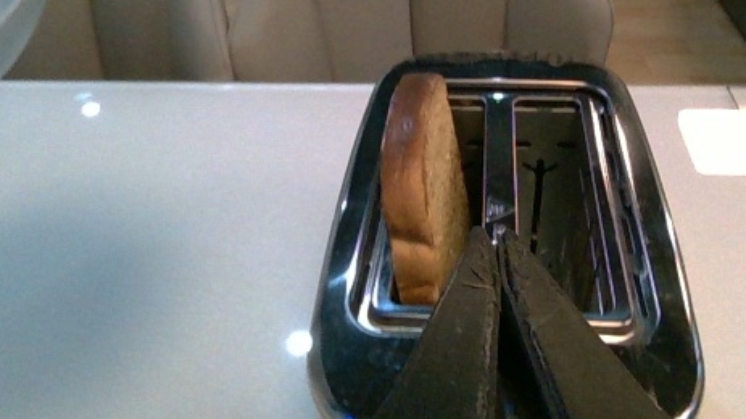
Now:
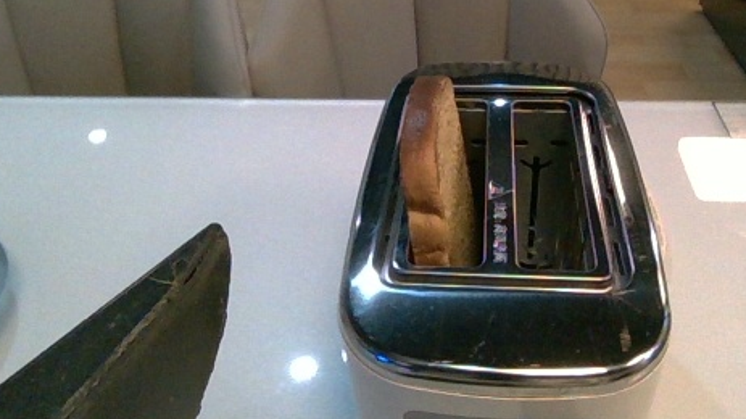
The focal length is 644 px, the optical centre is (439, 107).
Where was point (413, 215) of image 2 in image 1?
[397, 244]
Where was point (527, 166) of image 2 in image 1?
[530, 170]
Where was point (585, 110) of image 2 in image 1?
[597, 109]
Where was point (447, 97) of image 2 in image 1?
[437, 100]
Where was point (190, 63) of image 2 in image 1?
[168, 41]
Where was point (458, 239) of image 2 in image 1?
[451, 263]
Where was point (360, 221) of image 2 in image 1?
[334, 250]
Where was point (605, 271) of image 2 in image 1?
[624, 314]
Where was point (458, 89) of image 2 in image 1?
[451, 84]
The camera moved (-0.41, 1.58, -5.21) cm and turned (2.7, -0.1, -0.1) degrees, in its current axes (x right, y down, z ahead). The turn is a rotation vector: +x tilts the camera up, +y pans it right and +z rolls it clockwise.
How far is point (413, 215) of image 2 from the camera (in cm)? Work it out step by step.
Match in image 1: (397, 244)
Lens distortion: small
With the camera's turn undone = (397, 244) rotated by (-2.7, 0.1, 0.1) degrees = (397, 276)
Disparity in y = 276 − 215 = 61 px
Pixels from centre = 276 − 107 = 169 px
Depth = (focal length × move down − pixels from centre × move ahead) ÷ disparity = (644 × 1.58 − 169 × (-5.21)) ÷ 61 = (1017.52 − (-880.49)) ÷ 61 = 1898.01 ÷ 61 = 31.1 cm
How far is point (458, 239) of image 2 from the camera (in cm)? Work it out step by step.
Match in image 1: (451, 263)
Lens distortion: small
With the camera's turn undone = (451, 263) rotated by (-2.7, 0.1, 0.1) degrees = (452, 296)
Disparity in y = 296 − 239 = 57 px
Pixels from centre = 296 − 107 = 189 px
Depth = (focal length × move down − pixels from centre × move ahead) ÷ disparity = (644 × 1.58 − 189 × (-5.21)) ÷ 57 = (1017.52 − (-984.69)) ÷ 57 = 2002.21 ÷ 57 = 35.1 cm
